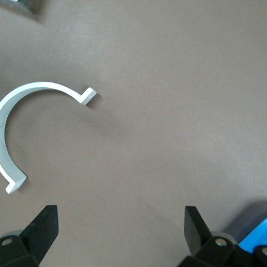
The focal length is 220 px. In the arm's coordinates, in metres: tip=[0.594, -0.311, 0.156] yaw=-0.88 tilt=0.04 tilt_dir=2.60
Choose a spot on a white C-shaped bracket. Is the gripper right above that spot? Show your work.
White C-shaped bracket: pixel (0, 128)
Spot straight below the gripper: (132, 166)
Gap right in the image ≈ -0.195 m
Gap up in the image ≈ 0.061 m
Image right, in the arm's axes = (cos(yaw), sin(yaw)) = (cos(-0.88), sin(-0.88)) = (0.637, -0.771)
Image up, in the arm's axes = (-sin(yaw), cos(yaw)) = (0.771, 0.637)
Move = gap right × image right + gap up × image up = -0.195 × (0.637, -0.771) + 0.061 × (0.771, 0.637) = (-0.077, 0.189) m
Goal = tip + move = (0.594, -0.311) + (-0.077, 0.189) = (0.517, -0.122) m
Distance to move = √((-0.077)² + 0.189²) = 0.204 m
Lined up (within 0.02 m)? 0.204 ≥ 0.02, so no
